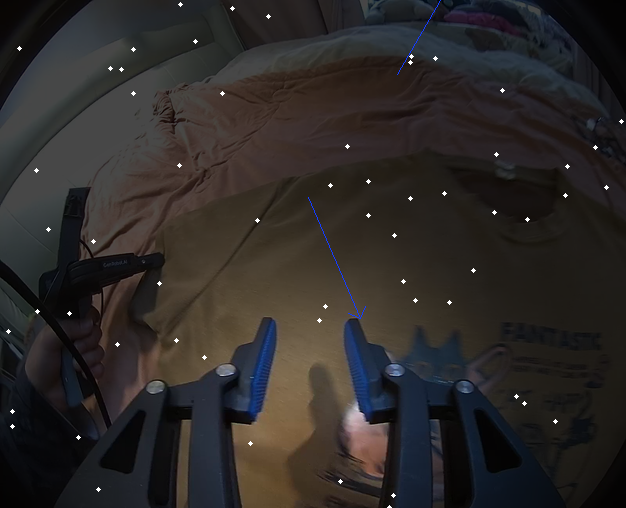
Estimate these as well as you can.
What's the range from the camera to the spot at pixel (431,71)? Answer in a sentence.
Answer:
By my estimate, the spot at pixel (431,71) is 16.5in from the camera.
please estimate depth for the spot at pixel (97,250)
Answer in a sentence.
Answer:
The camera is separated from the spot at pixel (97,250) by 14.6in.
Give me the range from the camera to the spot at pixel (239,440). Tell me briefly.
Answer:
The depth of the spot at pixel (239,440) is 6.5in.
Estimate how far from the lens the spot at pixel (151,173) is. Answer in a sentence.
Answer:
Measured from the camera, the spot at pixel (151,173) is 16.7in away.
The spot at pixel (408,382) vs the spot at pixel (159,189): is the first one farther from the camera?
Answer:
No
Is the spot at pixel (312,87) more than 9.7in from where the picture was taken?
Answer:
Yes
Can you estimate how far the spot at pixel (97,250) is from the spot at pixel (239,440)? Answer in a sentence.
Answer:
The straight-line distance between the spot at pixel (239,440) and the spot at pixel (97,250) is 18.5in.
